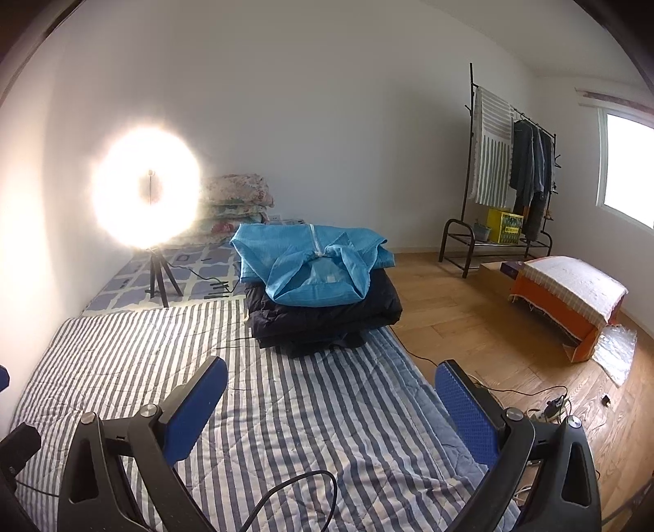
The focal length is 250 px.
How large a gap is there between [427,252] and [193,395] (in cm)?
215.4

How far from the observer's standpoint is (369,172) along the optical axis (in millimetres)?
1635

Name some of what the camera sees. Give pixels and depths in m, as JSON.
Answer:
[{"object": "striped quilt", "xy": [286, 409], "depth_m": 0.369}]

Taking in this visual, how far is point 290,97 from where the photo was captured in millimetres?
1219

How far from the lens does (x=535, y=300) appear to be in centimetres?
111.0

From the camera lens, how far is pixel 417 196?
1.810m

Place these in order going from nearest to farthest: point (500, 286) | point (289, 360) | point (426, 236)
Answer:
point (289, 360)
point (500, 286)
point (426, 236)

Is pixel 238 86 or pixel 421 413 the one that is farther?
pixel 238 86

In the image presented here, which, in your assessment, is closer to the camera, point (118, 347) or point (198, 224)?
point (118, 347)

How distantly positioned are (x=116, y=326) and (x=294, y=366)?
1.663 ft

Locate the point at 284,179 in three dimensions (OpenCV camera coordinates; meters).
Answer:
(-0.265, -0.626, 1.520)

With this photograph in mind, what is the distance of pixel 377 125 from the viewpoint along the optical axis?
144.2 cm

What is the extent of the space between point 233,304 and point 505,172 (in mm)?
2208

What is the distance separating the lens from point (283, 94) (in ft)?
3.939

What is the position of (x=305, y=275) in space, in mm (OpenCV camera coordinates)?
(-36, 1, 470)

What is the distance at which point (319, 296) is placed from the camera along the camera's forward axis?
0.429 metres

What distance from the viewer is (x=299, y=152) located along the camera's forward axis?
4.744 ft

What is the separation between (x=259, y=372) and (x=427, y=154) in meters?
1.858
